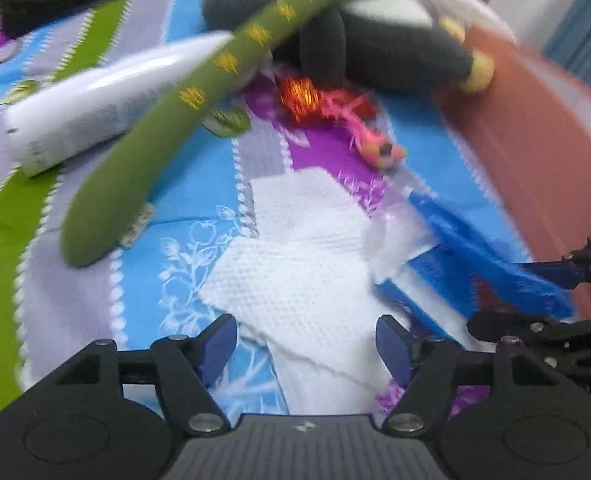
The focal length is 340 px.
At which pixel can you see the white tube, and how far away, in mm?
(94, 93), 192 mm

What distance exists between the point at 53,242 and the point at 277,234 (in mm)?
143

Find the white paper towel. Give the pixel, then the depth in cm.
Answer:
[299, 284], 19.2 cm

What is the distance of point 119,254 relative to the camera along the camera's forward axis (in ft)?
0.595

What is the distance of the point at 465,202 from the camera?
0.276 m

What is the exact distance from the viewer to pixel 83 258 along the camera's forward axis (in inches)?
6.66

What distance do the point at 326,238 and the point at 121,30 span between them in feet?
1.174

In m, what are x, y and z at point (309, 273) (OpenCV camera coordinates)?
(0.008, 0.020, 0.196)

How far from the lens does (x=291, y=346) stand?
17.2cm

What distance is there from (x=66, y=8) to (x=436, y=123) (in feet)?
1.694

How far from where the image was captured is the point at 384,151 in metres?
0.259

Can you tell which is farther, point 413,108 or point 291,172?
point 413,108

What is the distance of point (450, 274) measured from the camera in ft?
0.585

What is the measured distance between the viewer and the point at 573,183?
0.710ft

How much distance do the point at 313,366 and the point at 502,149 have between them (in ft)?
0.948

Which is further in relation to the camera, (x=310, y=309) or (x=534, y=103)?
(x=534, y=103)

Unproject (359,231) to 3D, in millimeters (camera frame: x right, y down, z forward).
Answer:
(42, -6, 218)

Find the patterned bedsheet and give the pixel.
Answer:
(199,193)

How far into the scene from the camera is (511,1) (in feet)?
4.285

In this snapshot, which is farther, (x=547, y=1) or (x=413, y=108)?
(x=547, y=1)
